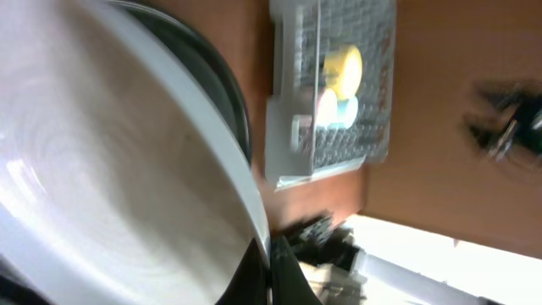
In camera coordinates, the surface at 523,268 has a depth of 92 centimetres.
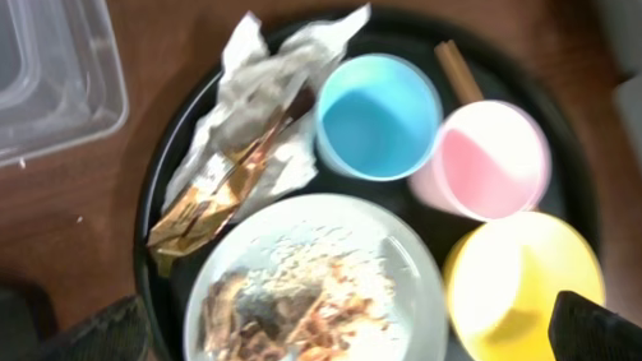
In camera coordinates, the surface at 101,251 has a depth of 31 centimetres.
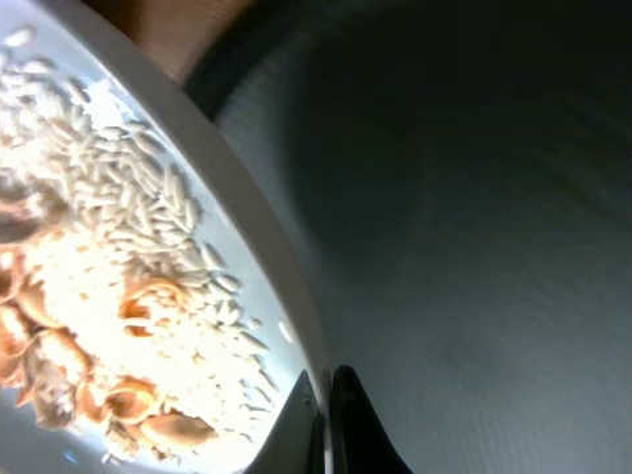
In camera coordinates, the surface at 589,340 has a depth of 18 centimetres.
